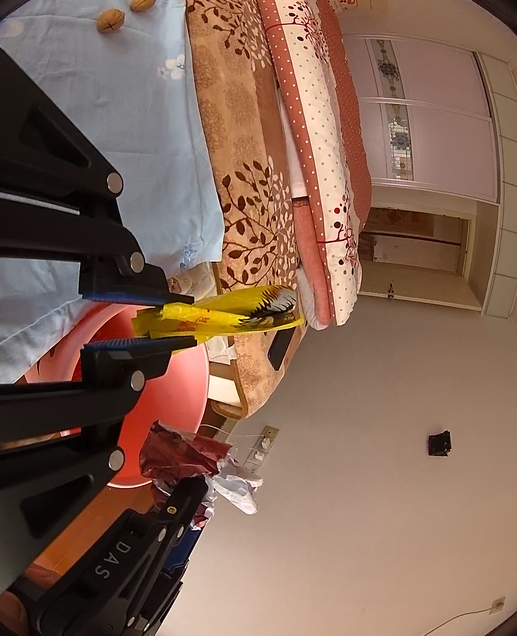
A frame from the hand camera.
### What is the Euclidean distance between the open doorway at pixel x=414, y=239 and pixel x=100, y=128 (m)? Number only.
3.683

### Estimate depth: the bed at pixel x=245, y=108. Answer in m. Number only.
0.372

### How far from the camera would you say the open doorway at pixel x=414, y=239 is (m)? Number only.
2.946

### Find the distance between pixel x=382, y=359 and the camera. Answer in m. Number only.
1.754

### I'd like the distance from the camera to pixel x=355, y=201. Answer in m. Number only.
1.193

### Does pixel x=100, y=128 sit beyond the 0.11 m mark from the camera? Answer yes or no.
yes

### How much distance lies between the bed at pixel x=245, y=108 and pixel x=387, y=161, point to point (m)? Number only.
2.242

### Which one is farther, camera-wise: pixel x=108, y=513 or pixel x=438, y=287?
pixel x=438, y=287

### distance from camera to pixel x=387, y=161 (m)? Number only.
1.902

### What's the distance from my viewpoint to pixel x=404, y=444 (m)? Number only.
1.144

